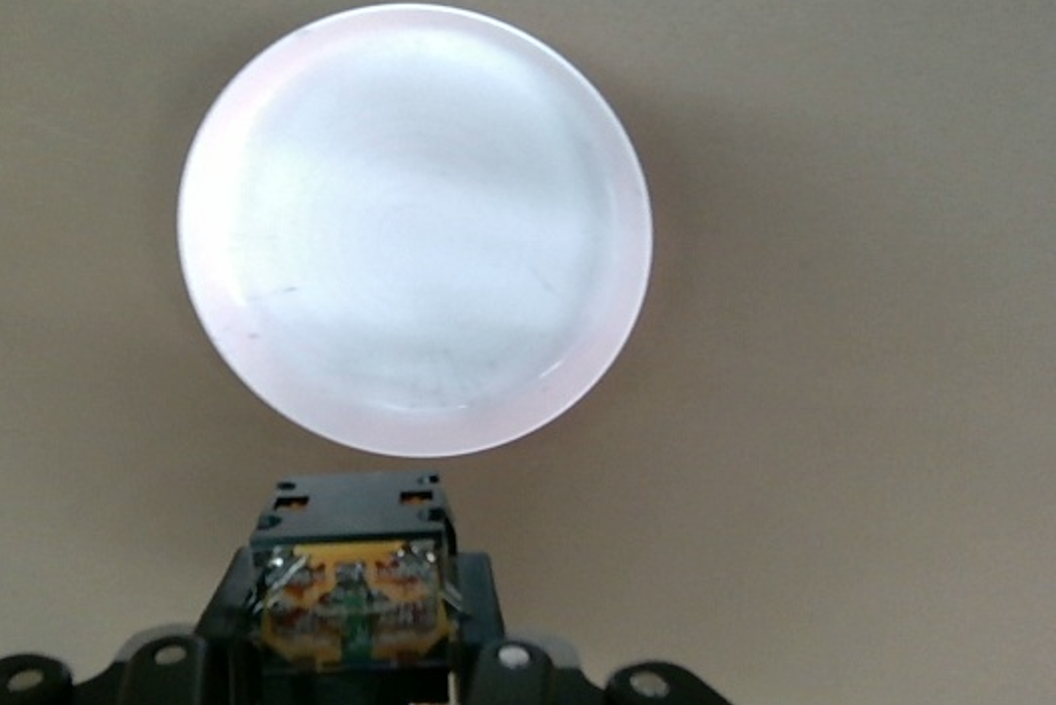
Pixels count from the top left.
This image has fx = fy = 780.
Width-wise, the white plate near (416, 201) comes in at 7.3 inches.
